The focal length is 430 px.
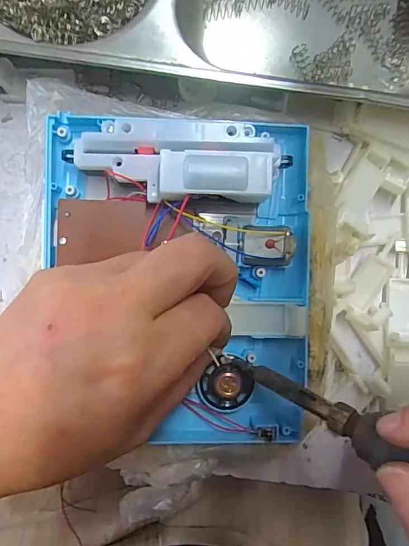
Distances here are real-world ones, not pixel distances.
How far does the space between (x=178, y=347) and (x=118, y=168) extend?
9.3cm

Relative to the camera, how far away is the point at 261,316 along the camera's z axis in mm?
228

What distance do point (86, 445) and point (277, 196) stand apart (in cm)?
15.1

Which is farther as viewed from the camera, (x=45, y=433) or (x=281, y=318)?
(x=281, y=318)

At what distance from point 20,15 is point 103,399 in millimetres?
190

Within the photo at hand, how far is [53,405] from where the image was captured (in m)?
0.152

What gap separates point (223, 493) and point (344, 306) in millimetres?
185

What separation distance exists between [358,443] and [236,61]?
0.693 feet

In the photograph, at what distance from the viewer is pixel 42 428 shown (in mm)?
152

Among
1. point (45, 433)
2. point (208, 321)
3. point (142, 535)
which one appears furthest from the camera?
point (142, 535)

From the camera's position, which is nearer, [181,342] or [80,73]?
[181,342]

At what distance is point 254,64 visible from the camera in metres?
0.253

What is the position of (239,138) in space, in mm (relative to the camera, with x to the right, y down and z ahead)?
(17, -65, 209)

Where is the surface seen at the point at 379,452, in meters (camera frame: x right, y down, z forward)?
(0.066, 0.068, 0.164)

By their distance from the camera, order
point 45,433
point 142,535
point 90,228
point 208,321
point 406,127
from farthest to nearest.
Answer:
point 142,535 > point 406,127 > point 90,228 > point 208,321 > point 45,433

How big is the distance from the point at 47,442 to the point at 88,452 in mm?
15

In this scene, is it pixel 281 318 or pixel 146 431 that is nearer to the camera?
pixel 146 431

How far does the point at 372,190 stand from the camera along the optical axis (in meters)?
0.248

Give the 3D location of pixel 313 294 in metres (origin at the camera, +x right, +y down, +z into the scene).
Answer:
(0.057, 0.011, 0.225)

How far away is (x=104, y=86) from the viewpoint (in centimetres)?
25.2

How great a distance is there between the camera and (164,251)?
171mm

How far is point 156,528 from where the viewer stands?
318mm

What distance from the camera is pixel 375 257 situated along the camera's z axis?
25.9 centimetres
